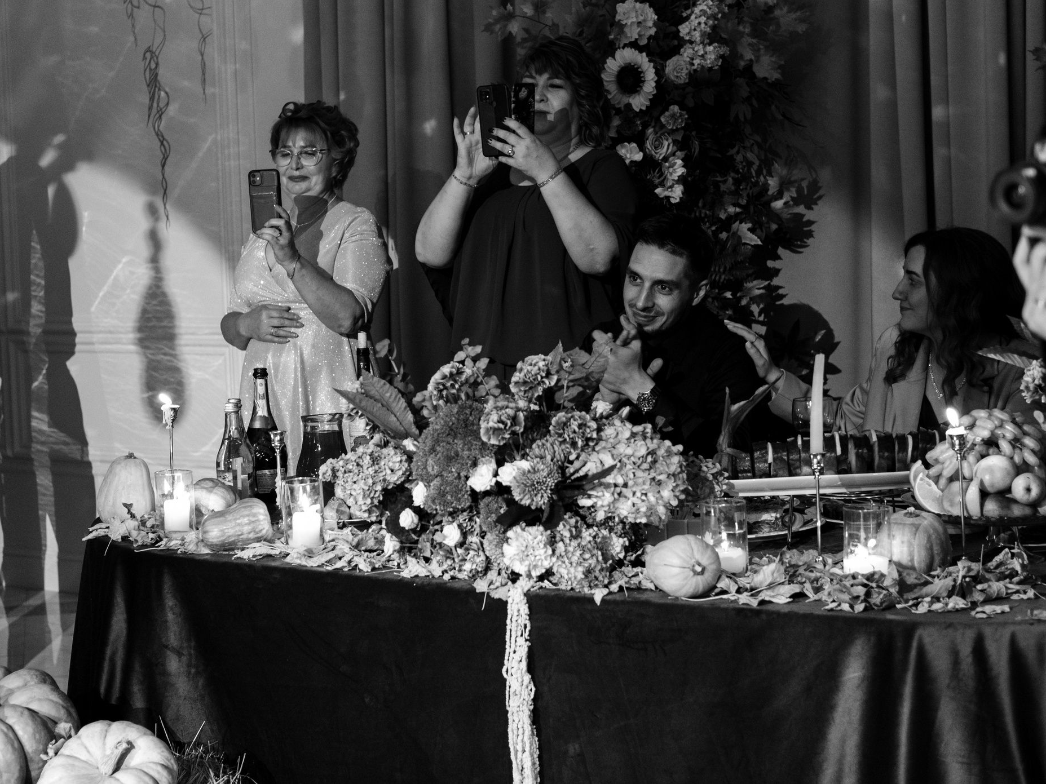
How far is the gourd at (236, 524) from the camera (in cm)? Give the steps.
Edges: (201, 536), (269, 515)
Actual size ≈ 13.4 cm
Size in pixels = √((269 - 201)² + (536 - 515)²) = 71 px
Focal length ≈ 2120 px
Distance from the camera = focal length · actual size / size in pixels = 2120 · 13.4 / 71 = 400.1 cm
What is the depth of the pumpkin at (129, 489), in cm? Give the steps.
Edges: (122, 456), (122, 516)
Actual size ≈ 12.1 cm
Size in pixels = 516 - 456 = 60 px
Distance from the camera = focal length · actual size / size in pixels = 2120 · 12.1 / 60 = 427.5 cm
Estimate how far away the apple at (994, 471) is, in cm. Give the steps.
Edges: (975, 473), (1017, 473)
Actual size ≈ 7.1 cm
Size in pixels = 1017 - 975 = 42 px
Distance from the camera = focal length · actual size / size in pixels = 2120 · 7.1 / 42 = 358.4 cm
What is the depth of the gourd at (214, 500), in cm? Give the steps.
Edges: (194, 518), (237, 494)
Actual size ≈ 9.6 cm
Size in pixels = √((237 - 194)² + (518 - 494)²) = 49 px
Distance from the camera = focal length · actual size / size in pixels = 2120 · 9.6 / 49 = 415.3 cm
